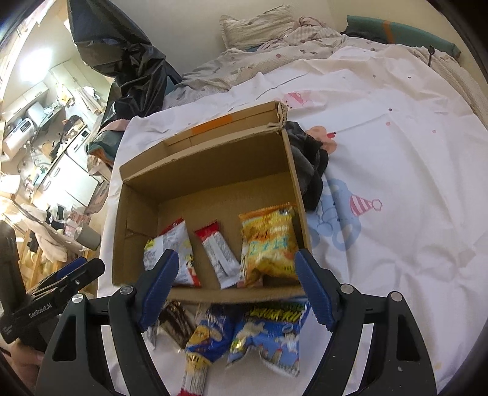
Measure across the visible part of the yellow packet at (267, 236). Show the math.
Physical size ≈ 8.4 cm
Edges: (267, 275), (268, 207)
Size in the image = sqrt((268 - 267)^2 + (275 - 207)^2) = 68 px
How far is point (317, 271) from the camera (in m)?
0.085
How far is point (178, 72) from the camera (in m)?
1.221
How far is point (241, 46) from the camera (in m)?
1.022
